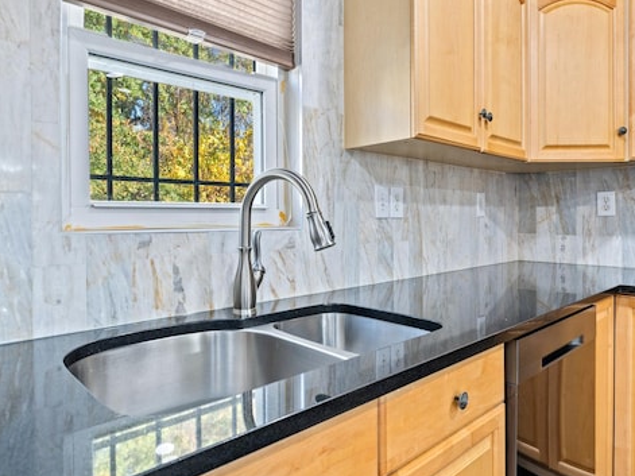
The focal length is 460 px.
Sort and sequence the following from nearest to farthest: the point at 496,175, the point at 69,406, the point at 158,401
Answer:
the point at 69,406 → the point at 158,401 → the point at 496,175

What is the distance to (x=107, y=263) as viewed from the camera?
3.51 ft

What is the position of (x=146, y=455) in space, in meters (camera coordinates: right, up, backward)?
(-0.18, -0.23, -0.50)

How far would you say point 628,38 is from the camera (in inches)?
71.3

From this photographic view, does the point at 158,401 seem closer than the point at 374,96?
Yes

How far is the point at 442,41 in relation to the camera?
4.66ft

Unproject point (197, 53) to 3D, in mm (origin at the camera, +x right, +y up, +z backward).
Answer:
(-351, 541, -1319)

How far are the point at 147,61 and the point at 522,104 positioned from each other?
1447 mm

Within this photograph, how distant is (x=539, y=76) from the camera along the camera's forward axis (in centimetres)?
189

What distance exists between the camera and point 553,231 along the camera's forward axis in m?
2.36

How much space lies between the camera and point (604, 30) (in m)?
1.84

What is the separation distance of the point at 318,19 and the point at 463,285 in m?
1.06

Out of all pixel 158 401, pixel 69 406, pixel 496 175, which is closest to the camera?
pixel 69 406

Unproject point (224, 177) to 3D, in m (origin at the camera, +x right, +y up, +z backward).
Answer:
(-0.28, 0.19, -1.40)

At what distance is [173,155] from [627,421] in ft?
5.81

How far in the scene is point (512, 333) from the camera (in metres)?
1.06

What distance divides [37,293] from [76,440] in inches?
21.6

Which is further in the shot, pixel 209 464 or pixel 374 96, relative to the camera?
pixel 374 96

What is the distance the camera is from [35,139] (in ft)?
3.16

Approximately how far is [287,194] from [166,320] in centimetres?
57

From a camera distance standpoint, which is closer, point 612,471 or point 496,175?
point 612,471

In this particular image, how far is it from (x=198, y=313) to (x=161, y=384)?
22 cm

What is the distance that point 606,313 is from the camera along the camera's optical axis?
5.21 ft
